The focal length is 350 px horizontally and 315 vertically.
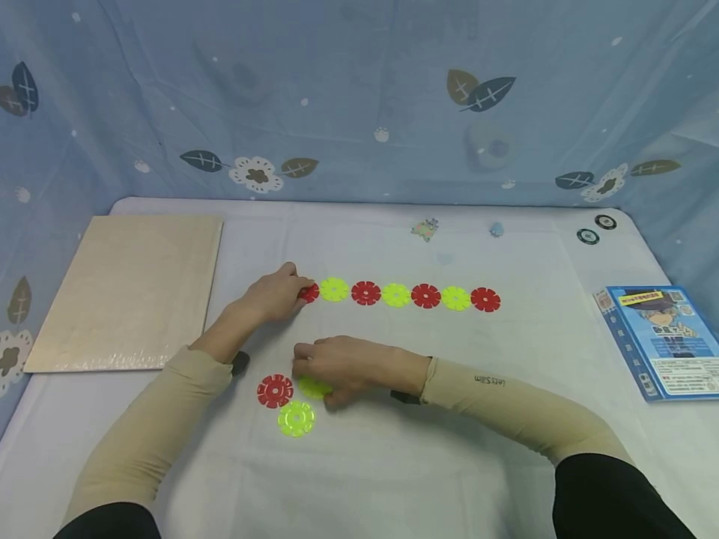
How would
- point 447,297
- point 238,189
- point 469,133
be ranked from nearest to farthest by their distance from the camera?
1. point 469,133
2. point 447,297
3. point 238,189

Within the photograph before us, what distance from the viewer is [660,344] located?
20.55 inches

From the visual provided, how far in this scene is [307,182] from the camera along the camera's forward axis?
61.7cm

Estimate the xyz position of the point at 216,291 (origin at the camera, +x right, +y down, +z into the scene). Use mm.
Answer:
(-228, 39, 546)

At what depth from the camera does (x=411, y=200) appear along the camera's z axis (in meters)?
0.67

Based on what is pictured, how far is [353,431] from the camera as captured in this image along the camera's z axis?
0.45 m

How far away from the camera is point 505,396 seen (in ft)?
1.23

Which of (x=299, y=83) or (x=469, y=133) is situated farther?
(x=469, y=133)

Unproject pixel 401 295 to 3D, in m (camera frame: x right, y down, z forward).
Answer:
(0.067, 0.046, 0.572)

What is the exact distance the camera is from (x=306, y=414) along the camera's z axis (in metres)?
0.46

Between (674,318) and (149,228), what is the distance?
2.821ft

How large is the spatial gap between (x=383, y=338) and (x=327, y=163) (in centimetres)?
32.3

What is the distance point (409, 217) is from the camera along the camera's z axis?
0.66m

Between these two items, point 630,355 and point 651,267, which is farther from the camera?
point 651,267

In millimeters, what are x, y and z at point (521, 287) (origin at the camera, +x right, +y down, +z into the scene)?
(271, 34, 597)

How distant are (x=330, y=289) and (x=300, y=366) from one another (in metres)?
0.17

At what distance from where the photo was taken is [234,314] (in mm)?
407

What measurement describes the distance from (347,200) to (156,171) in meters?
0.34

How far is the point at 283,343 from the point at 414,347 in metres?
0.20

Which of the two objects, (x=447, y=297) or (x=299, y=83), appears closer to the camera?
(x=299, y=83)

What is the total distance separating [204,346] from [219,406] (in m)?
0.13

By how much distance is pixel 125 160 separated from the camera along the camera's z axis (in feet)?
1.86

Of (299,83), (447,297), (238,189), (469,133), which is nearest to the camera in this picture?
(299,83)
